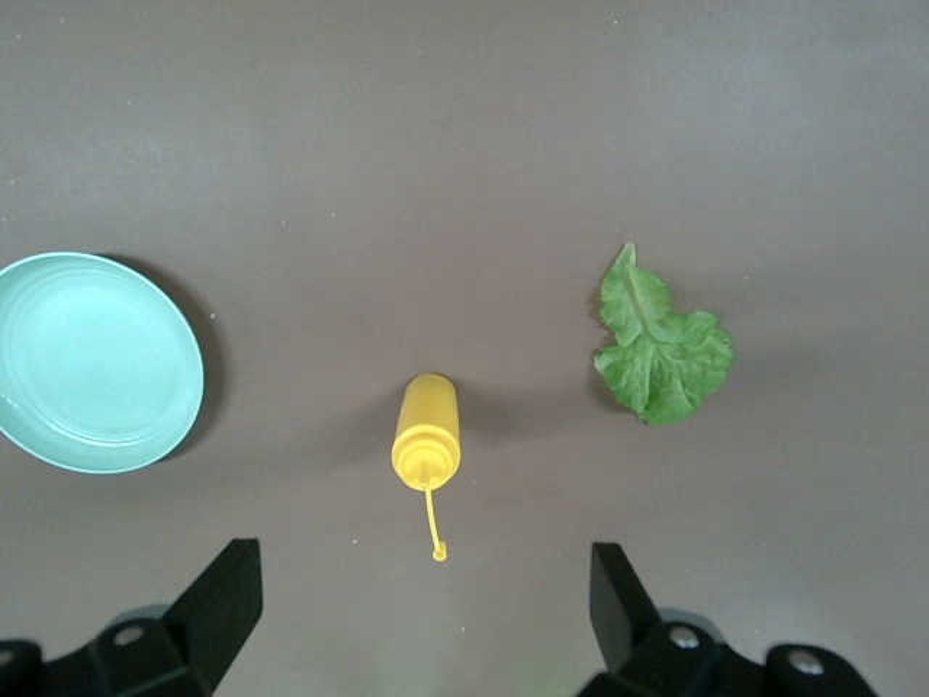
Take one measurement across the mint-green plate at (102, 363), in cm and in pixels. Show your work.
True span ≈ 19.5 cm
Edges: (101, 257), (101, 472)
Span in the image = 472 − 257 = 215 px
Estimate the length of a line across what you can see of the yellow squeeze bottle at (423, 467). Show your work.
True span ≈ 4.1 cm
Edges: (395, 467), (456, 467)
Span in the image = 456 − 395 = 61 px
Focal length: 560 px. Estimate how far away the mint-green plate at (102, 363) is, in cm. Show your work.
Depth = focal length × true span / span in the image = 560 × 19.5 / 215 = 50.8 cm
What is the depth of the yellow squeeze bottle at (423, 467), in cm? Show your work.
Depth = focal length × true span / span in the image = 560 × 4.1 / 61 = 37.6 cm
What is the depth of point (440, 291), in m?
0.50
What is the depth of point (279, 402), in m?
0.52
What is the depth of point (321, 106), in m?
0.46
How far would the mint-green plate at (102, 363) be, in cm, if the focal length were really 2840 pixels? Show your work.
Depth = focal length × true span / span in the image = 2840 × 19.5 / 215 = 257.6 cm
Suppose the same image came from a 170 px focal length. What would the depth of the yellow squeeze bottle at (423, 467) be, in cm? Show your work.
Depth = focal length × true span / span in the image = 170 × 4.1 / 61 = 11.4 cm
